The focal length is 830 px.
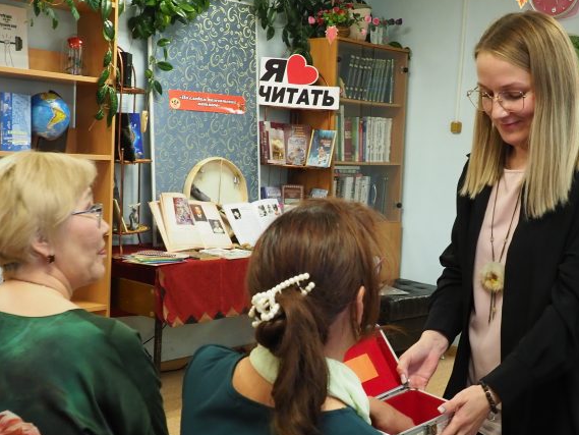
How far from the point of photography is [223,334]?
17.1 feet

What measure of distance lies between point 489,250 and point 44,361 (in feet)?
2.87

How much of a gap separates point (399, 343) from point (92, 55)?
247cm

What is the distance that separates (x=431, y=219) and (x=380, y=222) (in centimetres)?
462

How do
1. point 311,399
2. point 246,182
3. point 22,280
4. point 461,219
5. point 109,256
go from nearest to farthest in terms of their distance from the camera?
point 311,399, point 22,280, point 461,219, point 109,256, point 246,182

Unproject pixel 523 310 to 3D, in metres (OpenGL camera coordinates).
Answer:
(0.44, -0.18, -1.55)

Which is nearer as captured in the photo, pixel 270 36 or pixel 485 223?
pixel 485 223

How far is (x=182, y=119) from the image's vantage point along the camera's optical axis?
4.68 meters

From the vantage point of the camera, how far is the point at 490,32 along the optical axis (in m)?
1.60

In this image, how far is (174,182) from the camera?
4675 millimetres

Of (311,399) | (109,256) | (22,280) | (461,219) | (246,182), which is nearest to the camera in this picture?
(311,399)

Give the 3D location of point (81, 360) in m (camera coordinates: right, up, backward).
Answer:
(-0.32, -0.22, -1.30)

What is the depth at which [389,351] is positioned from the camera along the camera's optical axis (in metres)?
1.65

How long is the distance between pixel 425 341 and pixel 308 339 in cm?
75

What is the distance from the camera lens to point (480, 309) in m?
1.66

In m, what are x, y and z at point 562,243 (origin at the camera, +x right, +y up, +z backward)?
(0.51, -0.05, -1.52)

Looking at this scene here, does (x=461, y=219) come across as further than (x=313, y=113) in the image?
No

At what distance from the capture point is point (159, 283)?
3.95m

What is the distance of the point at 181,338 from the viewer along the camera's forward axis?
490 cm

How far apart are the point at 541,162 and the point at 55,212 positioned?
882 millimetres

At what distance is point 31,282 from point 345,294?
23.8 inches

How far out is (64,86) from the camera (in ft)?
13.8

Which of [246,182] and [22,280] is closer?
[22,280]
